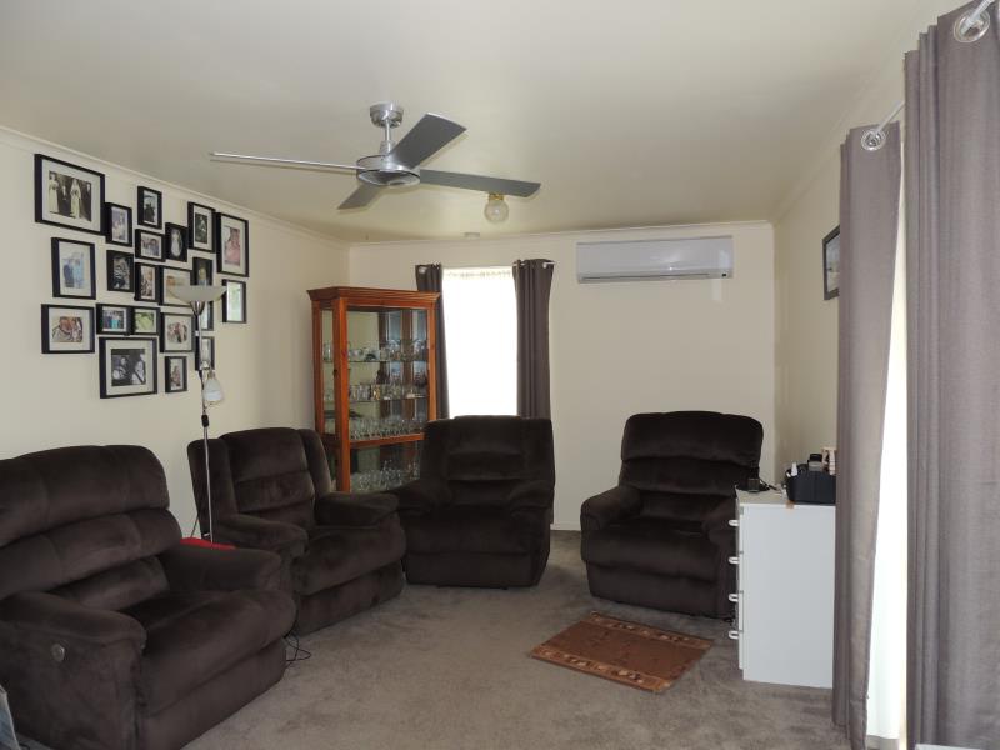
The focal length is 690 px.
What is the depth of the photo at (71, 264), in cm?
312.2
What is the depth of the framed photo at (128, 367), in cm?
359.7
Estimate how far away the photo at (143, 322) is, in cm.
355.1
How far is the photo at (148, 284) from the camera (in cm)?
356.8
